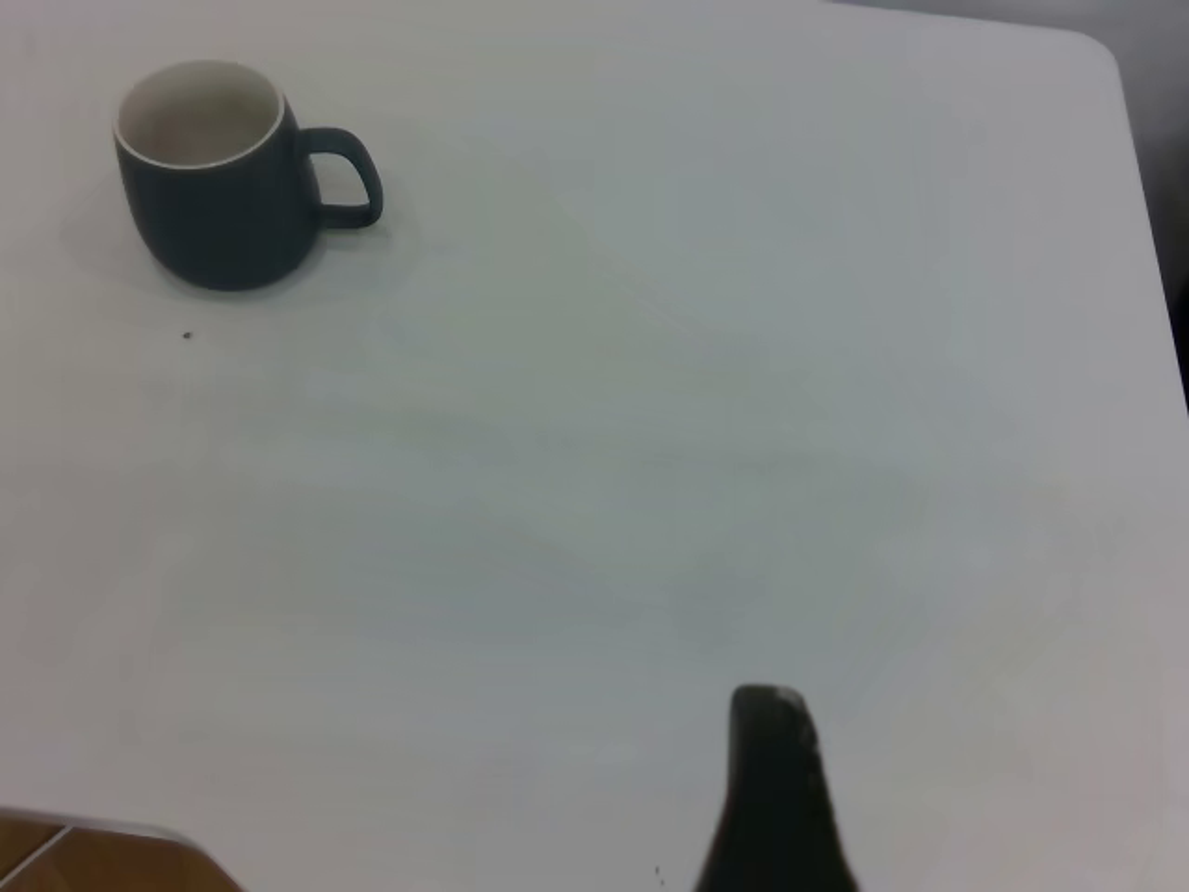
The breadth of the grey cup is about 10.0 centimetres.
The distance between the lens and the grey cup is 54.2 centimetres.
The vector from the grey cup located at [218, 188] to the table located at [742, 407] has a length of 27.8 centimetres.
